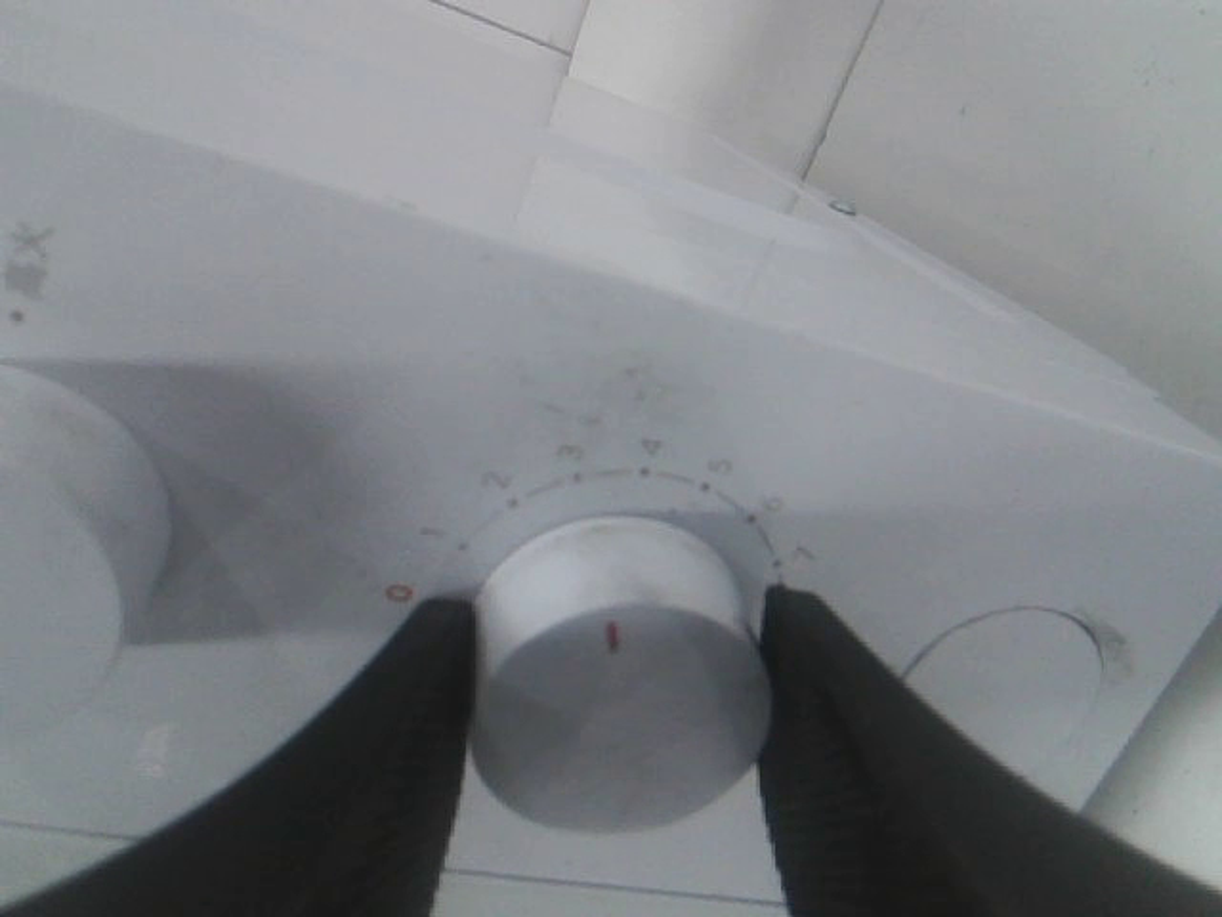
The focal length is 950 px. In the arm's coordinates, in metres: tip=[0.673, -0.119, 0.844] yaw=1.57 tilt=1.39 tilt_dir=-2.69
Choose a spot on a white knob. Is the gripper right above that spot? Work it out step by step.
White knob: pixel (48, 535)
Spot straight below the gripper: (611, 669)
Error right in the image ≈ 0.010 m (as if seen from straight overhead; perspective puts the point's pixel left of the landing spot)
Error up in the image ≈ -0.004 m
Image right, in the arm's axes = (cos(yaw), sin(yaw)) = (cos(1.57), sin(1.57)) = (0.001, 1.000)
Image up, in the arm's axes = (-sin(yaw), cos(yaw)) = (-1.000, 0.001)
Move = error right × image right + error up × image up = 0.010 × (0.001, 1.000) + (-0.004) × (-1.000, 0.001) = (0.004, 0.010) m
New position = tip + move = (0.673, -0.119) + (0.004, 0.010) = (0.677, -0.109) m
Length of the move = √(0.004² + 0.010²) = 0.011 m
Lined up (within 0.02 m)? 0.011 < 0.02, so yes
